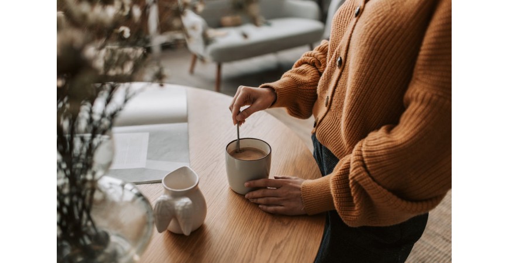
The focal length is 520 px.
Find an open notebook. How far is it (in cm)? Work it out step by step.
Location: (151, 134)
Edge pixels: (135, 183), (168, 86)
Apparent size = sqrt((168 - 135)**2 + (183 - 86)**2) = 102 px
Physical size ~ 25.0 cm
Distance = focal length * physical size / apparent size = 520 * 25.0 / 102 = 127.5 cm
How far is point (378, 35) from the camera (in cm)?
92.7
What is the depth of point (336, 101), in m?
1.084
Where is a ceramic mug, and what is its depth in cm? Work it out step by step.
Location: (247, 163)
Edge pixels: (233, 190), (259, 139)
Apparent size = sqrt((259 - 233)**2 + (190 - 139)**2) = 57 px
Physical size ~ 11.6 cm
Distance = focal length * physical size / apparent size = 520 * 11.6 / 57 = 105.8 cm
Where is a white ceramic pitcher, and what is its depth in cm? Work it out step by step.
Location: (180, 203)
Edge pixels: (176, 233), (185, 166)
Apparent size = sqrt((185 - 176)**2 + (233 - 166)**2) = 68 px
Physical size ~ 12.2 cm
Distance = focal length * physical size / apparent size = 520 * 12.2 / 68 = 93.3 cm
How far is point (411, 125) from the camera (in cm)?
88.8
